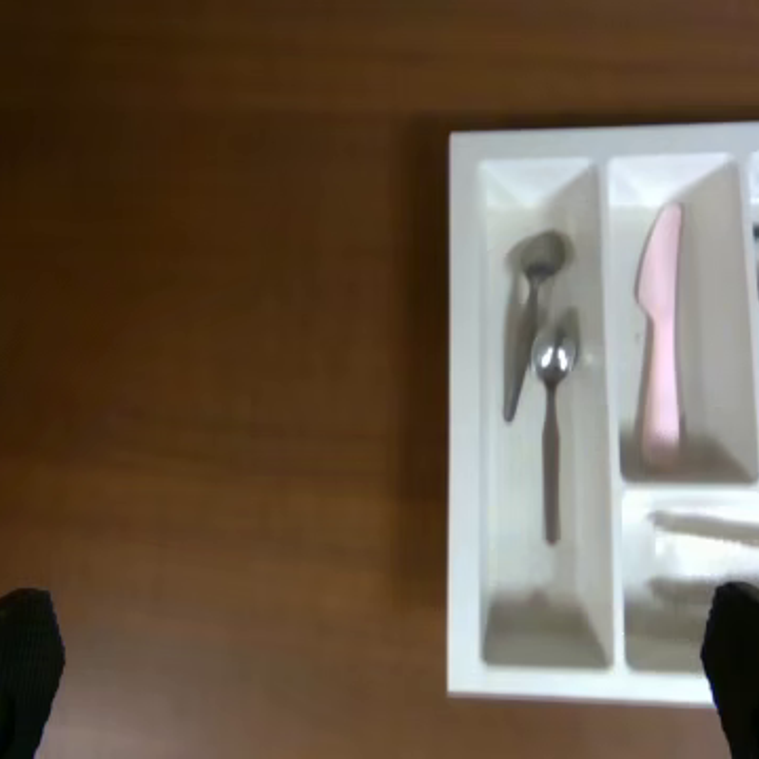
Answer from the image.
### What's the approach-axis offset to the spoon seen at column 557, row 344 from the fingertips in centimetres? Leave out the unit.
32.3

### does the pale pink plastic knife fall within 20 cm of gripper tips
no

### The spoon seen at column 557, row 344 is on the left or the right of the end effector?
right

